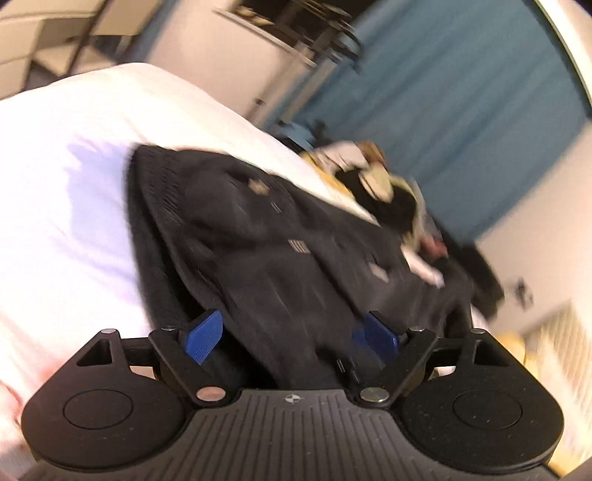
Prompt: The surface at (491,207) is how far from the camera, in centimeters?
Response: Approximately 163.7 cm

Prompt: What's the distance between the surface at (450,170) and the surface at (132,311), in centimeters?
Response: Approximately 185.5 cm

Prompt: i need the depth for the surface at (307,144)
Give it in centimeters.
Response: Approximately 138.9 cm

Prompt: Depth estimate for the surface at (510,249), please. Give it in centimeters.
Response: Approximately 151.2 cm

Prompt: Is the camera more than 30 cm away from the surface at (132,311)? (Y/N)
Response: N

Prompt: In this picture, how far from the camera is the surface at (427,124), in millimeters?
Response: Approximately 1400 mm

